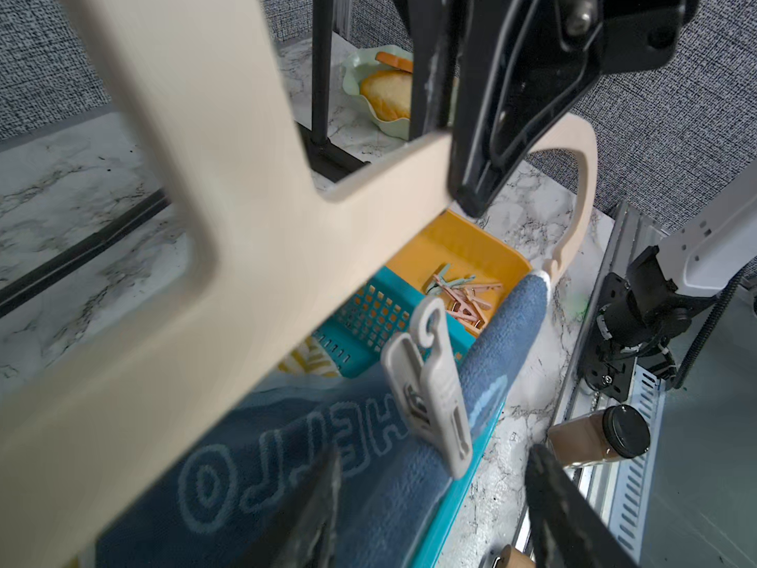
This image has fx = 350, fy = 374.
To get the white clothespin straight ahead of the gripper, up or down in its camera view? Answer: Up.
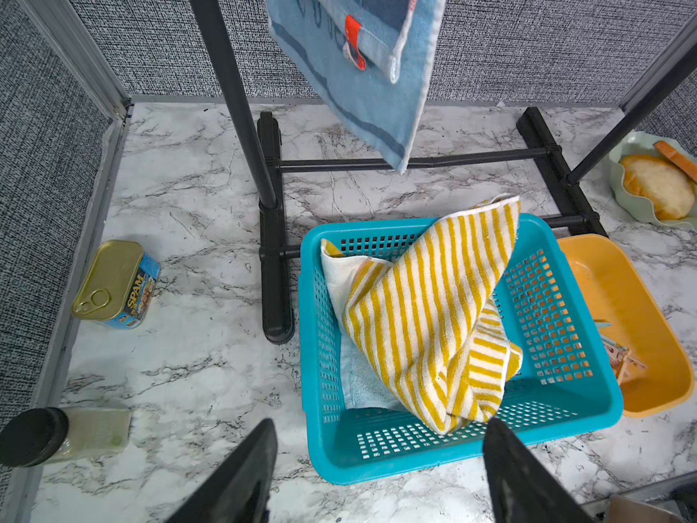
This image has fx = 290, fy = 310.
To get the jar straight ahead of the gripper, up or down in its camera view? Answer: Down.
